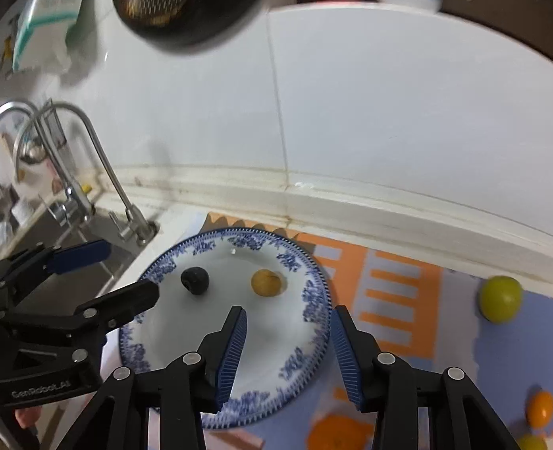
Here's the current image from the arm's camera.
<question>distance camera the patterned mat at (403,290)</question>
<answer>0.209 m</answer>
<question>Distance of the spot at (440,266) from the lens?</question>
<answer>0.217 m</answer>
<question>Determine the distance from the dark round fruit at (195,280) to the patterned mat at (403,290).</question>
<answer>0.206 m</answer>
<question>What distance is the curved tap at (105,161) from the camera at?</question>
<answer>0.263 m</answer>
